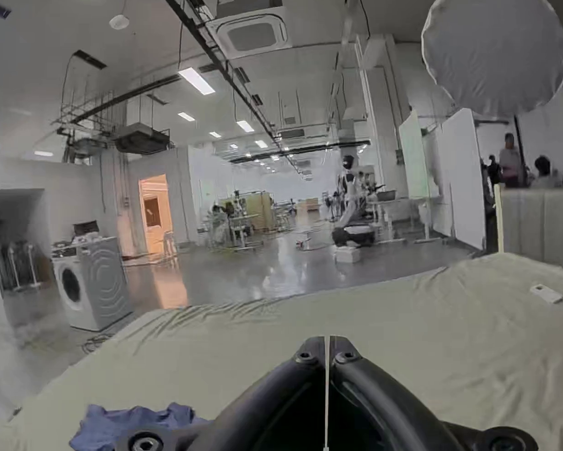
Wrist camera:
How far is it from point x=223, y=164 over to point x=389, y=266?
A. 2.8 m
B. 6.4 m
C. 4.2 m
B
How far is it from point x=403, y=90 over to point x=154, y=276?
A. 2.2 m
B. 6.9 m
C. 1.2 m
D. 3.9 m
B
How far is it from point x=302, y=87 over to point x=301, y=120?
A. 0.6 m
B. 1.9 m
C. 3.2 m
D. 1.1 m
D
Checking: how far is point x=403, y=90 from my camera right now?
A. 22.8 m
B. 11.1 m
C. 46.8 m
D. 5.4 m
D
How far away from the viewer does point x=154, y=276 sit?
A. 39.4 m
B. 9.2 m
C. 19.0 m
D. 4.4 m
D
